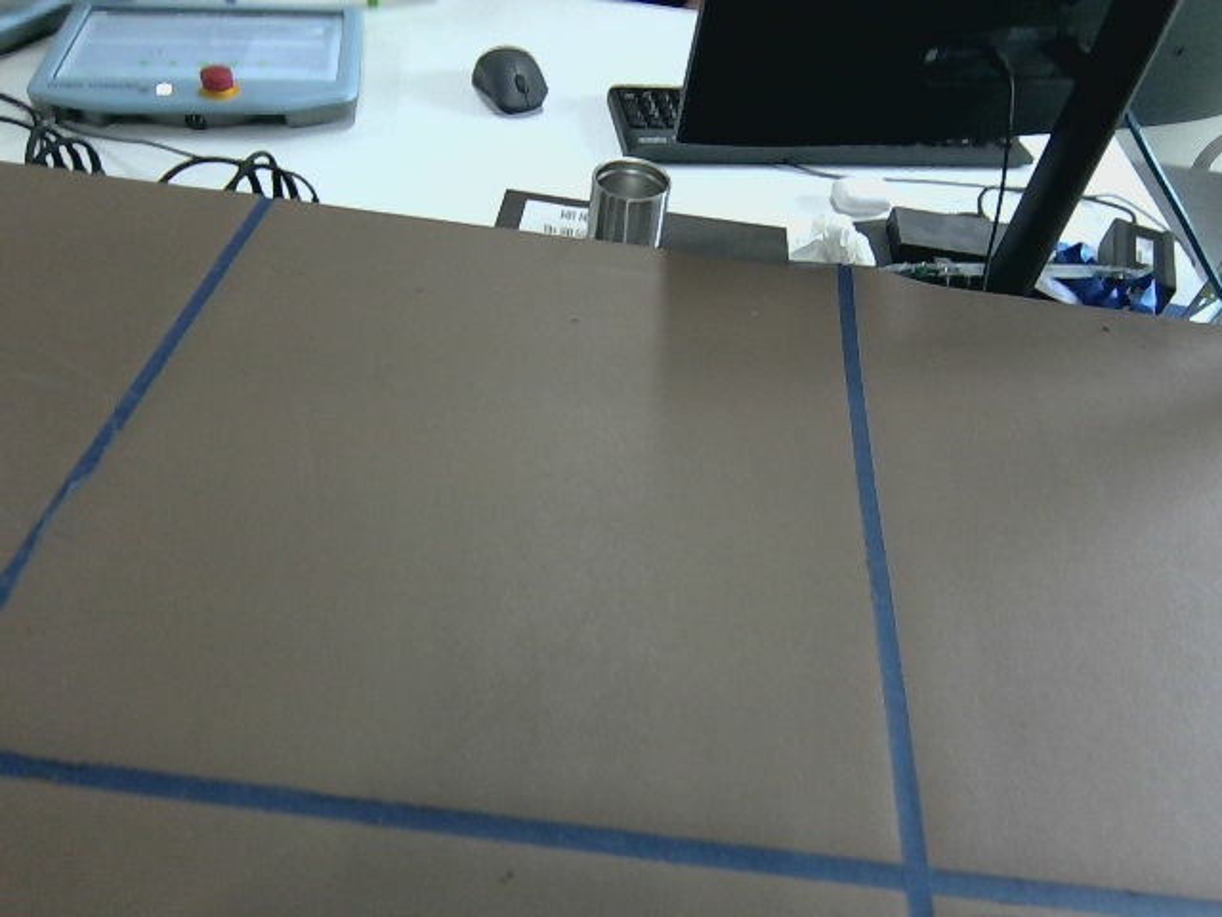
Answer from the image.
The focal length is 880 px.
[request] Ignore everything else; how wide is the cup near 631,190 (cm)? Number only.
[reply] 5.5
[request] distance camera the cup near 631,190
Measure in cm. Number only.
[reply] 62.9
